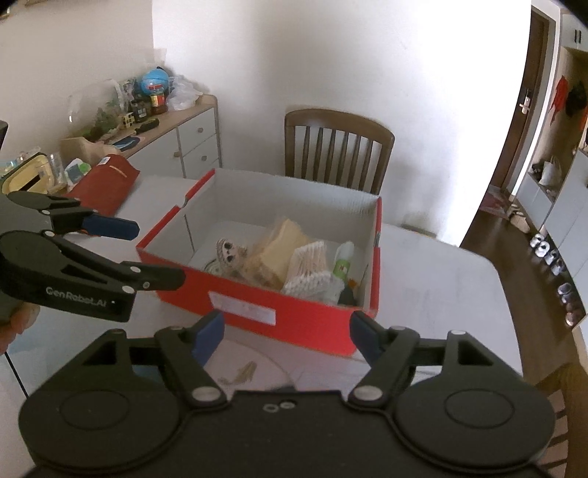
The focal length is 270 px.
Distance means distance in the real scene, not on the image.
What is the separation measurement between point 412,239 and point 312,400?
48.8 centimetres

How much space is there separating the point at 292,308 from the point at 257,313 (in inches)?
2.03

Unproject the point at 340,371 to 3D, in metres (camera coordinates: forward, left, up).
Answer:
(0.306, -0.063, -0.147)

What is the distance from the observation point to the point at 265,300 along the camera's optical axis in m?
0.273

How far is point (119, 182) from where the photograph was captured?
54.2cm

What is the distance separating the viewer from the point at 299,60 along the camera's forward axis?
2.904 ft

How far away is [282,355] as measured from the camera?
0.319 m

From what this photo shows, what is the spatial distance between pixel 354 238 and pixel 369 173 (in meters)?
0.738

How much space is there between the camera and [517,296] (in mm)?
1326

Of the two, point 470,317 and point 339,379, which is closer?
point 339,379

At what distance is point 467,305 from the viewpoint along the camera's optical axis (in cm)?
37.5

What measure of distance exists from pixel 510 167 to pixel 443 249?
275.8cm

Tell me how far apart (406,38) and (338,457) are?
112.5 centimetres

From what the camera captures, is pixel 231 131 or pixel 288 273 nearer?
pixel 288 273

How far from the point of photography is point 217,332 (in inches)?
4.61

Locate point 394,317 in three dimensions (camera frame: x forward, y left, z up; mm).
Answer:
(362, -151, -96)

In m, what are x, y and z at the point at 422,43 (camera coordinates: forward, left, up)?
(0.692, -0.485, 0.755)

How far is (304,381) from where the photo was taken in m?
0.295

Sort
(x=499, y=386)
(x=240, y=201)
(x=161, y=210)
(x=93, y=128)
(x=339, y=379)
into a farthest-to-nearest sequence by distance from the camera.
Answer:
(x=93, y=128), (x=161, y=210), (x=240, y=201), (x=339, y=379), (x=499, y=386)

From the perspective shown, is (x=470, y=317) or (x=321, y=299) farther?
(x=470, y=317)

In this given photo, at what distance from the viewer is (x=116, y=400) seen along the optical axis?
46mm

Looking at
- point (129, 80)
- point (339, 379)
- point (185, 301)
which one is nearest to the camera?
point (339, 379)

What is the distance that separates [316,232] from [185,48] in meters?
1.127
